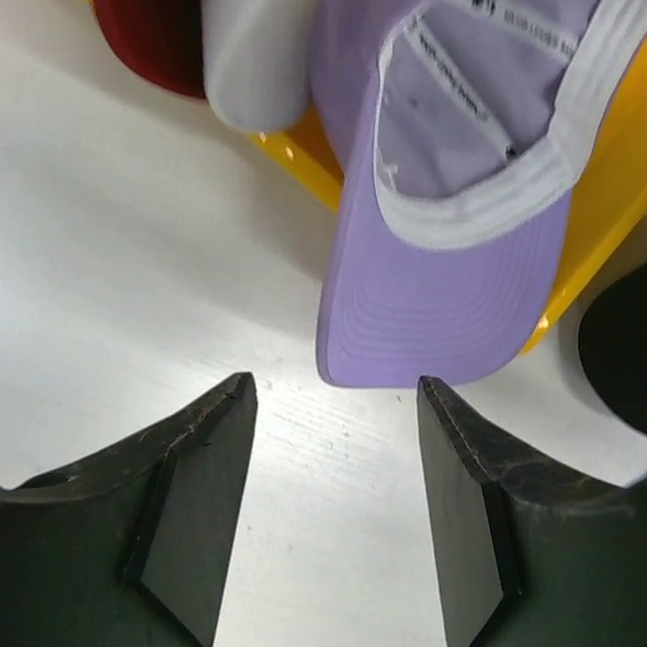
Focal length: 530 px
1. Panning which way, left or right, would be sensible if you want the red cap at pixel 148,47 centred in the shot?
left
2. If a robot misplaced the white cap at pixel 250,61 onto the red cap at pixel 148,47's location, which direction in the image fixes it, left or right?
right
